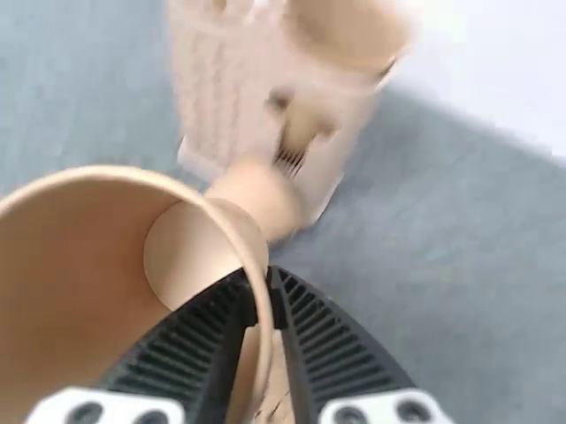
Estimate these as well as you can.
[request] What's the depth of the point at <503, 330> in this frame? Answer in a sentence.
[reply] It's about 34 centimetres away.
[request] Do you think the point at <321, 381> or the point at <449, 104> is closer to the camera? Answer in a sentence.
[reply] Pretty sure it's the point at <321, 381>.
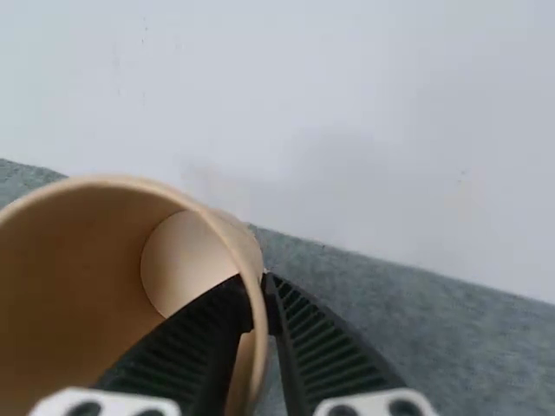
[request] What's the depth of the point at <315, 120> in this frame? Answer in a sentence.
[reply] It's about 29 centimetres away.
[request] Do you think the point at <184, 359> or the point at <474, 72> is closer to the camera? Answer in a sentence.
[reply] Pretty sure it's the point at <184, 359>.
